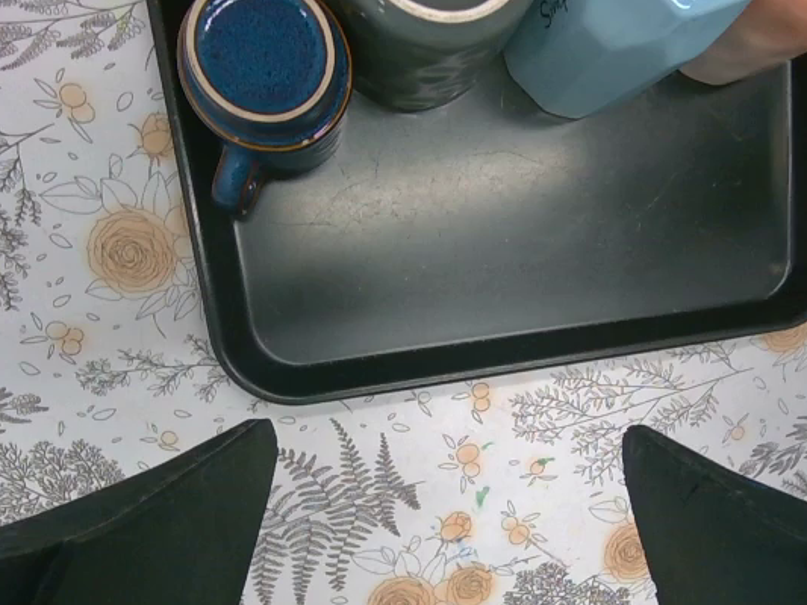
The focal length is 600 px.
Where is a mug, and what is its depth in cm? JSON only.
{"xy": [264, 61], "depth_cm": 20.6}
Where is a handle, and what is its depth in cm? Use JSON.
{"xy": [238, 182], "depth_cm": 24.4}
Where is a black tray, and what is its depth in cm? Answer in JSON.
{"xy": [483, 235], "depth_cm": 31.2}
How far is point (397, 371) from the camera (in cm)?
30.1
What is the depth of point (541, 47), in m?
0.261
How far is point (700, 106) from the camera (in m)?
0.325
